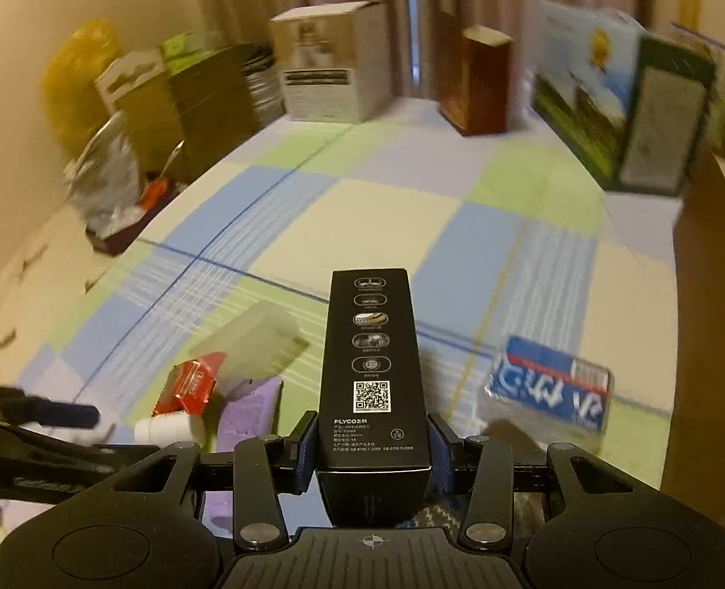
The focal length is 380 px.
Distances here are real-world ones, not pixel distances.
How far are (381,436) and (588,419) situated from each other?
0.137 metres

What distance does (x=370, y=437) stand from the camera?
121 millimetres

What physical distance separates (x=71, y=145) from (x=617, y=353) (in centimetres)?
170.6

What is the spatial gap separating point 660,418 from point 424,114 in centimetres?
50.7

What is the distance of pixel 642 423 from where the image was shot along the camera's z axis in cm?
19.9

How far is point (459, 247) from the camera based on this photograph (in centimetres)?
32.9

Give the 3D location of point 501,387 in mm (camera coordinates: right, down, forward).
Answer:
(80, 52, 206)

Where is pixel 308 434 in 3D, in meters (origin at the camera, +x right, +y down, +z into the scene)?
(-0.017, 0.042, 0.110)

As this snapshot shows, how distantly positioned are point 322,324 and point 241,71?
124.5cm

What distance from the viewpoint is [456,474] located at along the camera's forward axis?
3.40 inches

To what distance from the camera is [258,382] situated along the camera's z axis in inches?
10.21

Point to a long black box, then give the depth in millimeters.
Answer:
[371,354], 149 millimeters

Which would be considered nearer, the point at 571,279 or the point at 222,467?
the point at 222,467

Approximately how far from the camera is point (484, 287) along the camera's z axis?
296mm

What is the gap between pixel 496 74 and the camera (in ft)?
1.322

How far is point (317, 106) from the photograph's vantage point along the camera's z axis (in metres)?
0.530

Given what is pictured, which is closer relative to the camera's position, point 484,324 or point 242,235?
point 484,324

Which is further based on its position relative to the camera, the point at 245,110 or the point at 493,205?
the point at 245,110
